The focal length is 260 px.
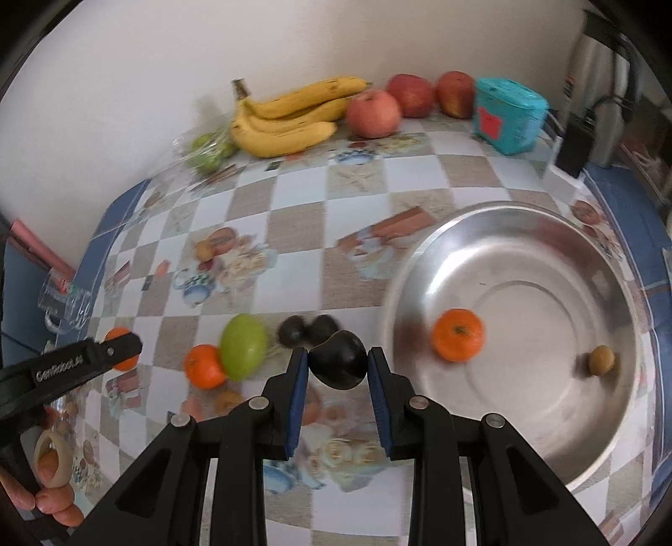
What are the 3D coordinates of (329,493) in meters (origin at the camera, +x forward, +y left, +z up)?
(0.144, 0.004, -0.149)

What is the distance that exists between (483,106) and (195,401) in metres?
0.455

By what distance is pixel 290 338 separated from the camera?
7.37 inches

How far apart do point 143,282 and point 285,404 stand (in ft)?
1.128

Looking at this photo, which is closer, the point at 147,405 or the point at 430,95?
the point at 147,405

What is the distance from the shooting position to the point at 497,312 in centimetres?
17.3

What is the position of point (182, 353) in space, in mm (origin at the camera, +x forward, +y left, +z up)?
(228, 159, -67)

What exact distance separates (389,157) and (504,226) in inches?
6.26

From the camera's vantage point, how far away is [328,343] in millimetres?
118

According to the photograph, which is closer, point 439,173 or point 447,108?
point 439,173

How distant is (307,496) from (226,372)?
0.117 metres

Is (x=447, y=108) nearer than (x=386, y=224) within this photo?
No

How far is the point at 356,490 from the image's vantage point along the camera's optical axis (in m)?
0.141

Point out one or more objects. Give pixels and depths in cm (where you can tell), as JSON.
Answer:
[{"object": "dark plum", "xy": [338, 359], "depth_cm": 11.3}, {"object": "checkered tablecloth", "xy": [294, 227], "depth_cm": 25.9}, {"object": "small brown fruit", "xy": [601, 360]}, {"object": "green mango", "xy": [243, 353], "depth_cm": 18.0}, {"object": "steel bowl", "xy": [420, 269], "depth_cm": 18.0}, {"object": "orange", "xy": [205, 366], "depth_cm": 18.1}]

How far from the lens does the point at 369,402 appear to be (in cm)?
17.1

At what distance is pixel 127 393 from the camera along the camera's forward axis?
22.2cm

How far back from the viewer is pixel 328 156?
0.299 metres

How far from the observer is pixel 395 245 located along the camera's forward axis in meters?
0.221
